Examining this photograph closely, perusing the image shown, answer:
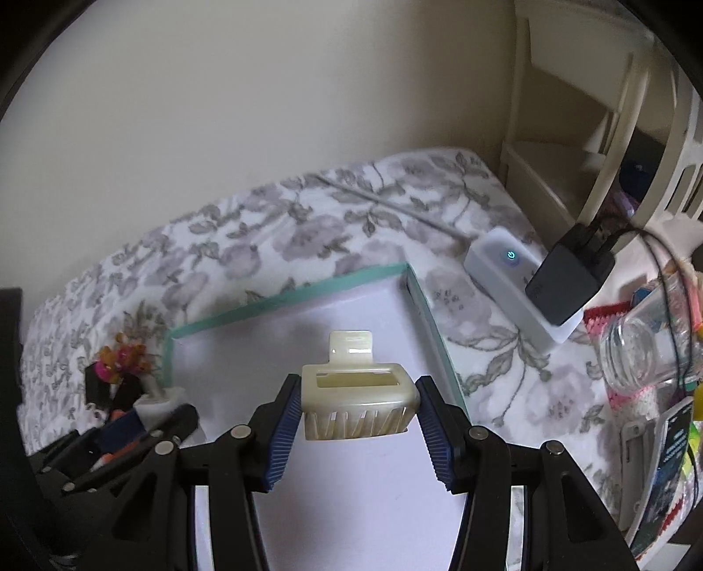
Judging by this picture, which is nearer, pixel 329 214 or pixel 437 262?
pixel 437 262

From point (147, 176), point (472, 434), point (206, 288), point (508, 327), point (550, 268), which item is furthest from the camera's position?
point (147, 176)

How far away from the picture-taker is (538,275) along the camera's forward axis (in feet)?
0.523

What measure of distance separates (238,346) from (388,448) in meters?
0.154

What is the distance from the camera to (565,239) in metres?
0.128

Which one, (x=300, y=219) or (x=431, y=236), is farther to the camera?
(x=300, y=219)

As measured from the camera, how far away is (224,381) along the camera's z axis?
0.697 feet

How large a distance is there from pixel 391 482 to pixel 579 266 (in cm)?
18.8

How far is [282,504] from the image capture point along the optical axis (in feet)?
0.520

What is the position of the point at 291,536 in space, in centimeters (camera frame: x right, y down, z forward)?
(-4.9, 16.9, 14.5)

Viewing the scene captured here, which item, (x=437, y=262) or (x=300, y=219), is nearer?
(x=437, y=262)

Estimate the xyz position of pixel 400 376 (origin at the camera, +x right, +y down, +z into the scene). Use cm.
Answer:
(1.9, 2.9, 11.5)

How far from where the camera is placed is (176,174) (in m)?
0.306

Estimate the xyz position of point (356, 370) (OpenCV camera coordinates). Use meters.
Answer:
(0.000, 0.028, 0.121)

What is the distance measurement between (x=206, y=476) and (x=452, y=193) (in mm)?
338

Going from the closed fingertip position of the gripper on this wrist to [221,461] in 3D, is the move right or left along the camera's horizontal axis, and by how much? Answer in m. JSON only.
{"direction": "left", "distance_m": 0.039}

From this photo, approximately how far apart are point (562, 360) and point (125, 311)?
0.517 metres

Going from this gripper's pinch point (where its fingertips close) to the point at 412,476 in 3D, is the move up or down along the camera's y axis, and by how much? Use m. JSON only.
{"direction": "down", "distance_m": 0.080}

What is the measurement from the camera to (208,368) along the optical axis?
220 millimetres

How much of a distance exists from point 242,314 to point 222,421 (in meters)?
0.096

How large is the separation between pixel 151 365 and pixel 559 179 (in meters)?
0.715

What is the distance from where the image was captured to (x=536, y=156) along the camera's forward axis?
1.104ft

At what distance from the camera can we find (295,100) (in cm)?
27.1

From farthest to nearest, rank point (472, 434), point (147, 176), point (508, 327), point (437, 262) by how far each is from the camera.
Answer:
point (147, 176) > point (437, 262) > point (508, 327) > point (472, 434)

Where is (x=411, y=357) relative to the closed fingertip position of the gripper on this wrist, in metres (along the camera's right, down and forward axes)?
(0.041, 0.001, 0.074)

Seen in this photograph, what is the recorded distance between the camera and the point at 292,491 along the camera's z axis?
16.3 cm

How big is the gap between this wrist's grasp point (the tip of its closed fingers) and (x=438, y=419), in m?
0.052
